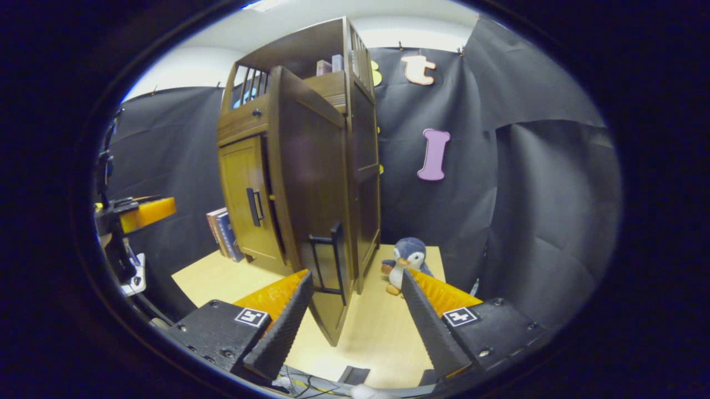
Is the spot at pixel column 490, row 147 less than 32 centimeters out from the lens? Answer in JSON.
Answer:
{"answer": false}
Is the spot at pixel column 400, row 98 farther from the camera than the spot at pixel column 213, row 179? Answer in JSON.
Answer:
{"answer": false}
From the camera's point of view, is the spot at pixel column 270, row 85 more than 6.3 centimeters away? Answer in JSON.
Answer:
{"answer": true}
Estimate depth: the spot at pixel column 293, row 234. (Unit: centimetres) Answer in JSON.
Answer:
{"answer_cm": 15.6}
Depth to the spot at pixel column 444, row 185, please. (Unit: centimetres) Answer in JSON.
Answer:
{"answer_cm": 83.5}
